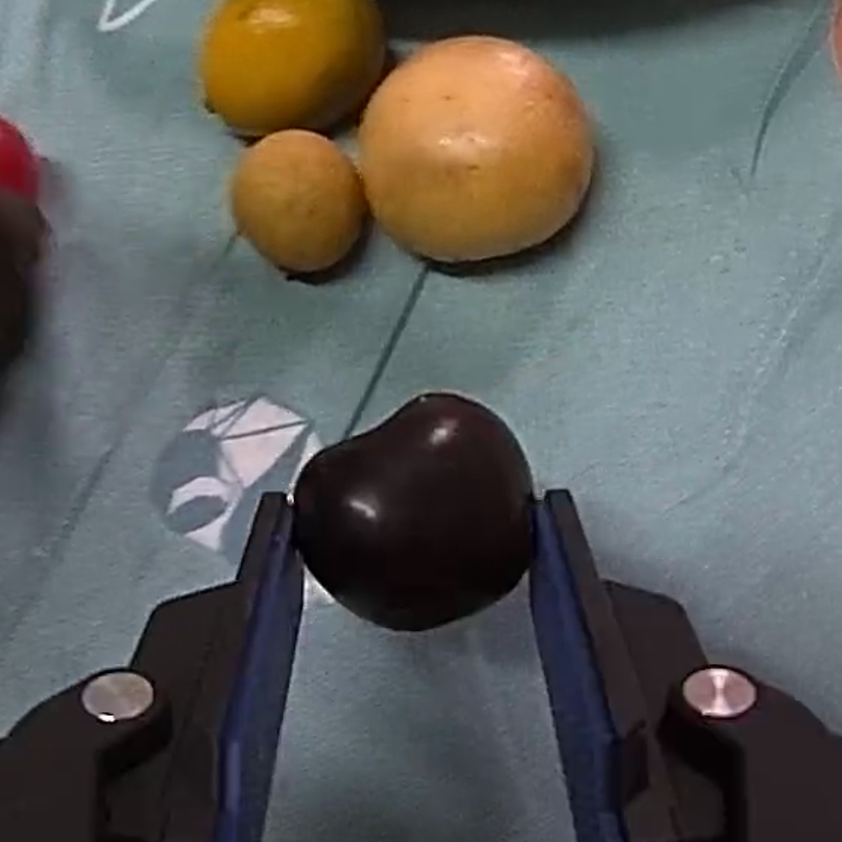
how wide is the dark plum at [416, 532], more than 6 centimetres? Reply YES or NO. NO
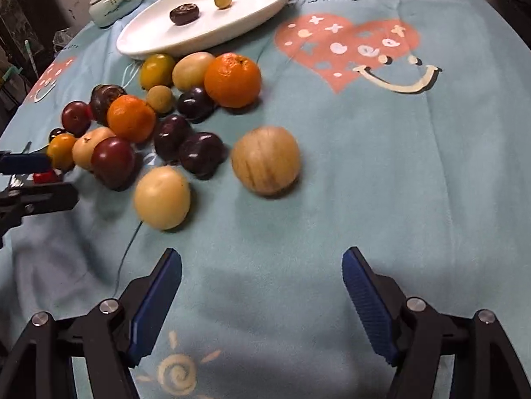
how wide is the striped tan fruit at [266, 159], more than 2 centimetres? Reply YES or NO. YES
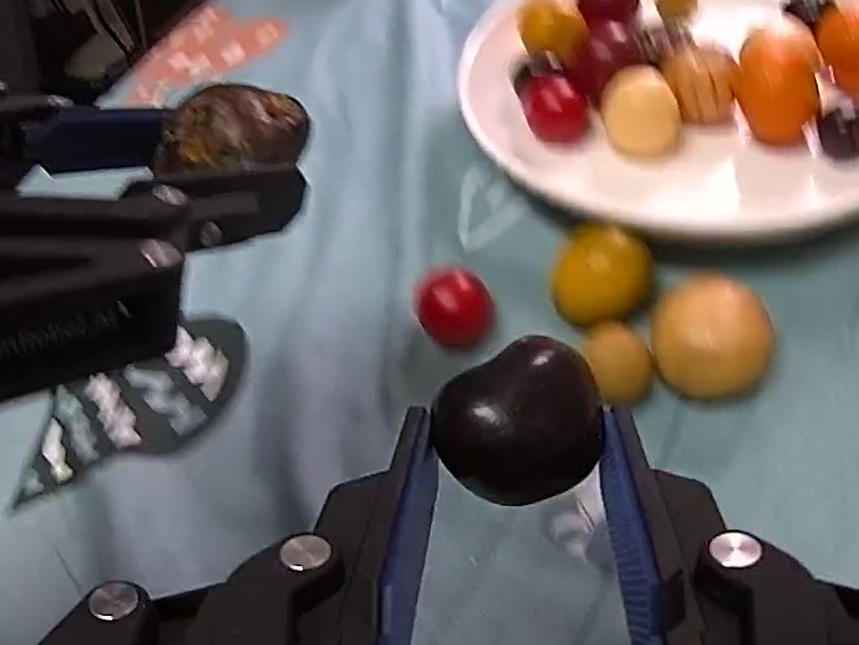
how wide is the smooth dark purple fruit at [518, 435], more than 1 centimetre? Reply YES or NO. YES
